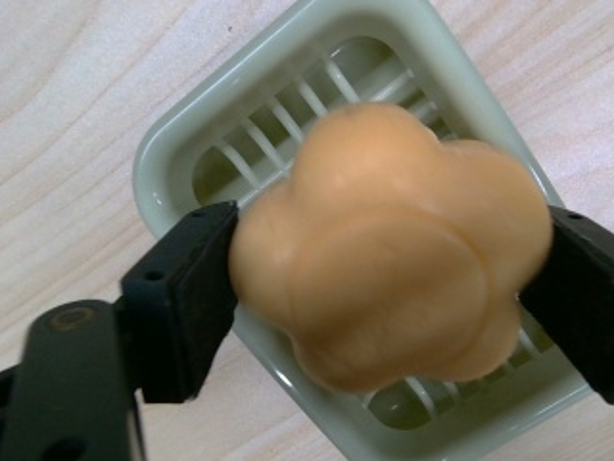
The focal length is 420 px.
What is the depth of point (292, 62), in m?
0.10
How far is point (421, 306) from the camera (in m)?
0.07
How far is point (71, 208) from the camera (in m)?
0.14
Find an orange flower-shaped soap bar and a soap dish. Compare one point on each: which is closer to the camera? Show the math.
Orange flower-shaped soap bar: pixel (390, 244), depth ≈ 6.8 cm
Soap dish: pixel (365, 50), depth ≈ 11.0 cm
Compare the depths: 6.8 < 11.0
Closer: orange flower-shaped soap bar
